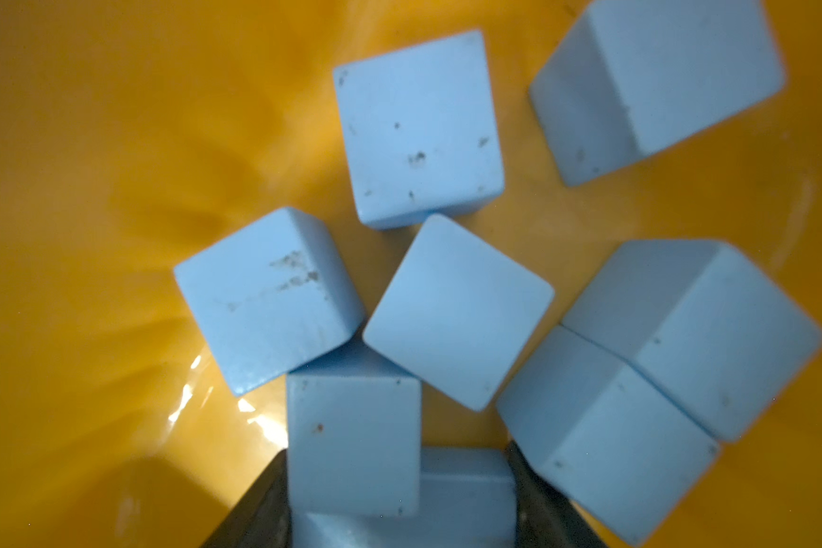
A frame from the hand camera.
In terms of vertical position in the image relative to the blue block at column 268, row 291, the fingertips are further down.
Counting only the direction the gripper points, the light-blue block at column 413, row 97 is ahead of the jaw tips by 0.8 centimeters.
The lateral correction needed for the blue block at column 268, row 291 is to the left.
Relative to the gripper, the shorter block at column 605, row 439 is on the right.
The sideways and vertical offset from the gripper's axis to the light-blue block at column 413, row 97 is 0.2 centimeters right and 9.0 centimeters up.
